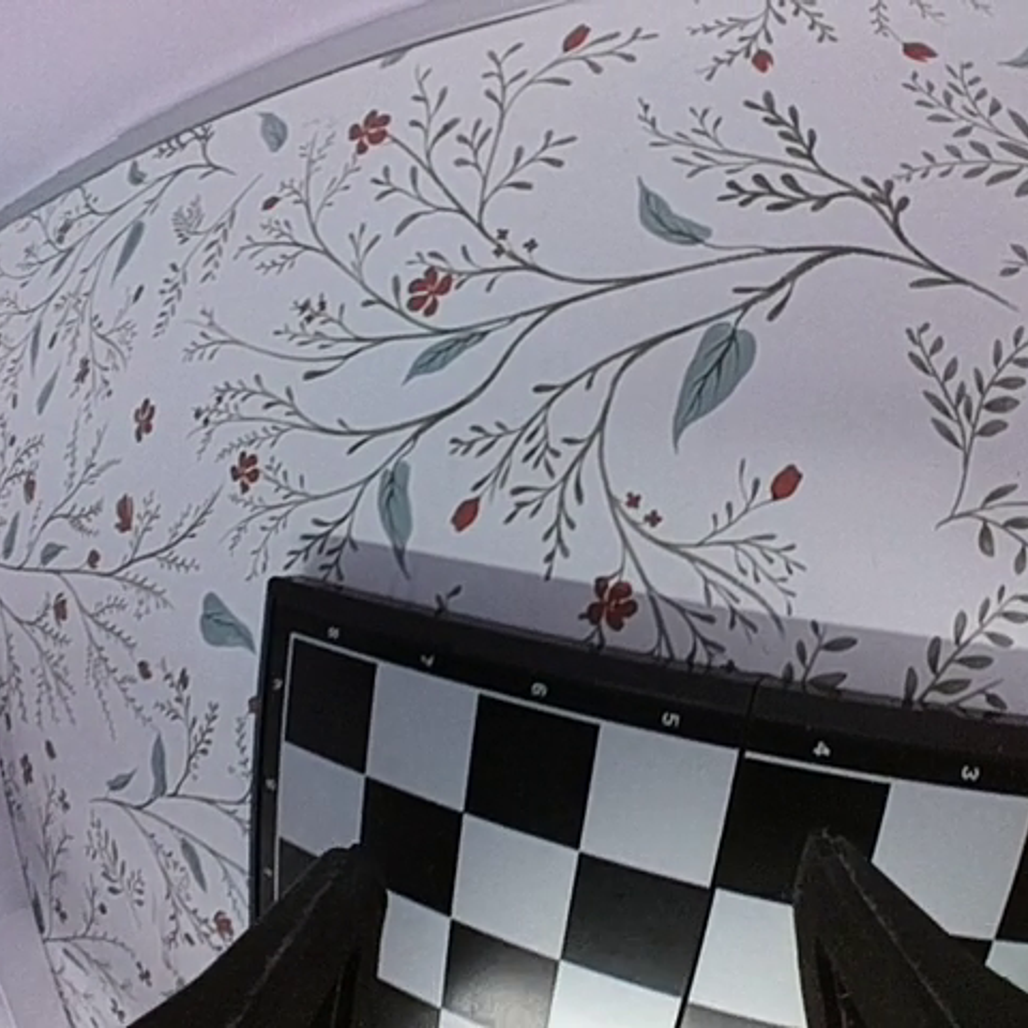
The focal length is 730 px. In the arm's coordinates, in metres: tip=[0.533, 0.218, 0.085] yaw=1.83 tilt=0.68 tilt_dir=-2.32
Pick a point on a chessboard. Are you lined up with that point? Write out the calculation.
Chessboard: at (587, 823)
Spot straight below the gripper: (694, 783)
Offset right in the picture ≈ -0.025 m
Offset up in the picture ≈ -0.012 m
Picture right, in the arm's axes = (cos(yaw), sin(yaw)) = (cos(1.83), sin(1.83)) = (-0.256, 0.967)
Picture up, in the arm's axes = (-sin(yaw), cos(yaw)) = (-0.967, -0.256)
Move = offset right · picture right + offset up · picture up = -0.025 · (-0.256, 0.967) + (-0.012) · (-0.967, -0.256) = (0.018, -0.021) m
Target = tip + move = (0.533, 0.218) + (0.018, -0.021) = (0.551, 0.197) m
Distance to move = √(0.018² + (-0.021)²) = 0.028 m
Lined up (within 0.02 m)? 0.028 ≥ 0.02, so no
